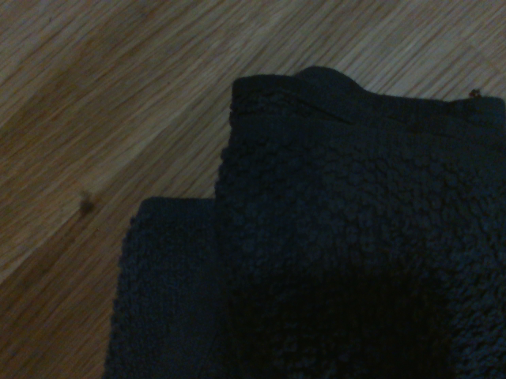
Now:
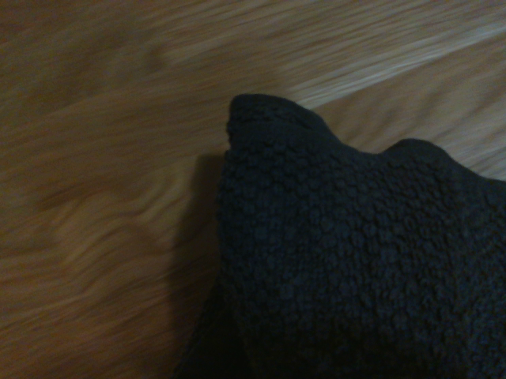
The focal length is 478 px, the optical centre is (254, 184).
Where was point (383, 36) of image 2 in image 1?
out of view
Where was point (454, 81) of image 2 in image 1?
out of view
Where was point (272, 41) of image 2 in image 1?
out of view
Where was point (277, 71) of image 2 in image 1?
out of view
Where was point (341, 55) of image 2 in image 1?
out of view
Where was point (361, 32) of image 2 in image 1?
out of view
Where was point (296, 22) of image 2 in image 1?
out of view
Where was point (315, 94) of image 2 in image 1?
out of view
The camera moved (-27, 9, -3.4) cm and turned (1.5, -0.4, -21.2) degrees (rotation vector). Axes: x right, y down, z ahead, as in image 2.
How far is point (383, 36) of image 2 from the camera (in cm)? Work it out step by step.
Match in image 1: out of view, so can't triangulate
Estimated depth ≈ 27.8 cm
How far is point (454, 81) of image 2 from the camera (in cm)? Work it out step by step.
Match in image 1: out of view, so can't triangulate
Estimated depth ≈ 26.9 cm
